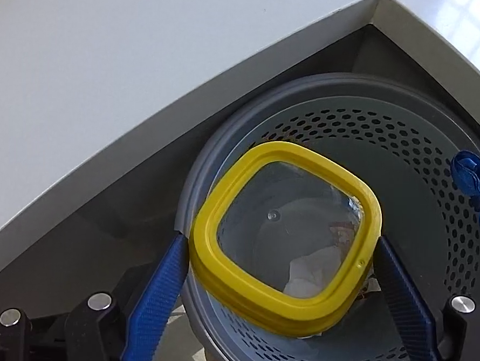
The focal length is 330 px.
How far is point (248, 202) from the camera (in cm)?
12.3
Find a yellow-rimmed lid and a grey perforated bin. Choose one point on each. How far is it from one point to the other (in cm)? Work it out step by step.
Yellow-rimmed lid: at (286, 233), depth ≈ 12.9 cm
Grey perforated bin: at (393, 138), depth ≈ 31.4 cm
Gap across the image ≈ 11.8 cm
Depth gap = 31.4 − 12.9 = 18.5 cm
Total distance = √(gap across the image² + depth gap²) = √(11.8² + 18.5²) = 21.9 cm
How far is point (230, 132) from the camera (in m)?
0.239
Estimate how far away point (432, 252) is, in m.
0.330
